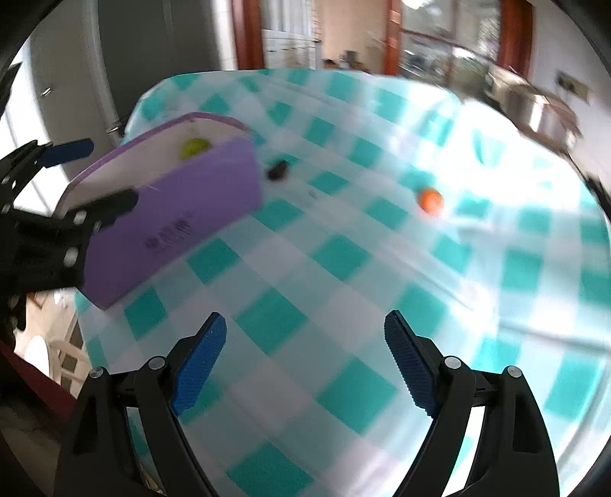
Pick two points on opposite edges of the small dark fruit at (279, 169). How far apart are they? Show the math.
Physical span ≈ 4.4 cm
Edge pixels: (268, 179), (289, 163)
Apparent span = √((289 − 268)² + (179 − 163)²) = 26 px
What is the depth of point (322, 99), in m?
0.411
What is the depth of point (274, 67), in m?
1.271
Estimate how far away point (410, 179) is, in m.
0.375
